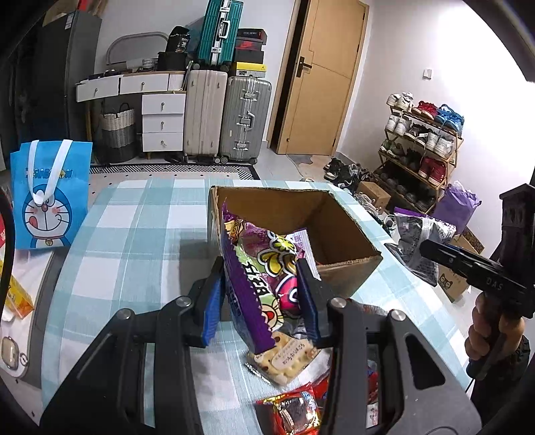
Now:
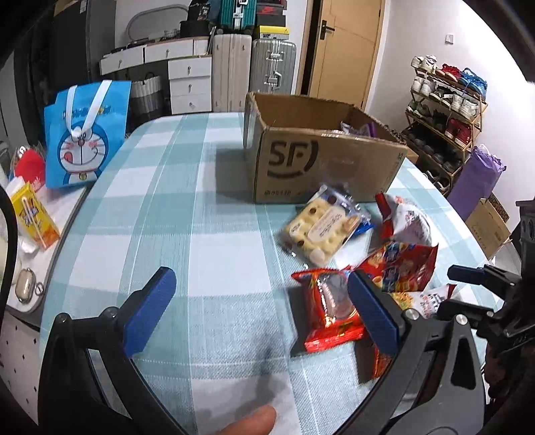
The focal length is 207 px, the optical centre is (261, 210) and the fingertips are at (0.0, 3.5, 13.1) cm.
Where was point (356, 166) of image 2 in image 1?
[329, 277]
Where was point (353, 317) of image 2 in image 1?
[310, 428]
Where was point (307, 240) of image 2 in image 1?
[271, 366]
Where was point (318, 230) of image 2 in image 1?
[281, 358]
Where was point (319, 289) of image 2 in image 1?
[280, 414]
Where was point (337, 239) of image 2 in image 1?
[300, 365]
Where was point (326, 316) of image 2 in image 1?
[286, 432]
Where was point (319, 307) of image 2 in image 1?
[280, 427]
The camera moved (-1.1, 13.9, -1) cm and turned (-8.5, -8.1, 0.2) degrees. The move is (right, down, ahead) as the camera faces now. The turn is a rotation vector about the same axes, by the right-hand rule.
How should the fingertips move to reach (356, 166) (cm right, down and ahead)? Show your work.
Same point in image 1: (329, 277)
Lens distortion: too large to triangulate
Depth by eye ≈ 29.1 cm
Right of the camera ≈ 14.7 cm
Down from the camera ≈ -6.8 cm
From the fingertips = (right, down, depth) - fingertips = (14.7, -6.8, 29.1) - (0.0, 3.5, 13.1) = (14.7, -10.3, 16.0) cm
Would closing now pinch that exact spot? no
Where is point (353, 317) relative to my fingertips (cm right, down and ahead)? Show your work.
Same point in image 1: (310, 428)
Lens distortion: too large to triangulate
Depth by eye ≈ 17.2 cm
Right of the camera ≈ 9.3 cm
Down from the camera ≈ 10.7 cm
From the fingertips = (right, down, depth) - fingertips = (9.3, 10.7, 17.2) - (0.0, 3.5, 13.1) = (9.3, 7.2, 4.1) cm
Would closing now pinch that exact spot? no
